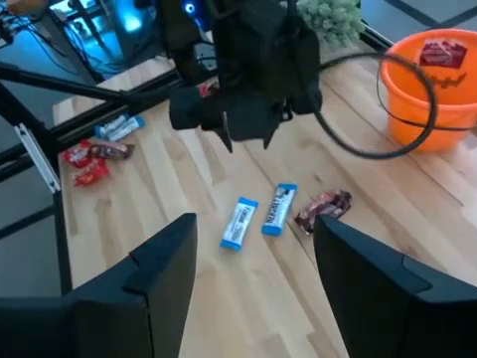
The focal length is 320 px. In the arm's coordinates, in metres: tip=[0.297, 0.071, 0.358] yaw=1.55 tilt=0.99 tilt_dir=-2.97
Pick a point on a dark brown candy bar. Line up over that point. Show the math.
Dark brown candy bar: pixel (330, 204)
Going straight down, the gripper lands at: (322, 354)
Gap right in the image ≈ 0.042 m
Gap up in the image ≈ 0.201 m
Image right, in the arm's axes = (cos(yaw), sin(yaw)) = (cos(1.55), sin(1.55)) = (0.021, 1.000)
Image up, in the arm's axes = (-sin(yaw), cos(yaw)) = (-1.000, 0.021)
Move = gap right × image right + gap up × image up = 0.042 × (0.021, 1.000) + 0.201 × (-1.000, 0.021) = (-0.200, 0.046) m
Target = tip + move = (0.297, 0.071) + (-0.200, 0.046) = (0.097, 0.117) m
Distance to move = √((-0.200)² + 0.046²) = 0.205 m
Lined up already (within 0.02 m)? 0.205 ≥ 0.02, so no
